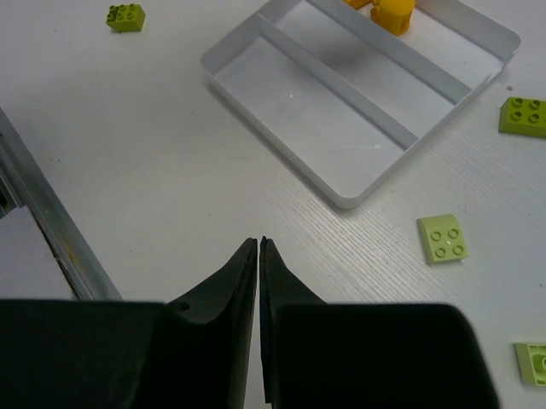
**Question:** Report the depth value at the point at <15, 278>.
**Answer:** 393mm

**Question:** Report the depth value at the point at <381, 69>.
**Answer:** 403mm

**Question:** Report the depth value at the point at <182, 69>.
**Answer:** 458mm

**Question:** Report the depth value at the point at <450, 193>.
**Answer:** 347mm

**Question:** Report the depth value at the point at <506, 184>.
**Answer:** 340mm

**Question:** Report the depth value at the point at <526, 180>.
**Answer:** 338mm

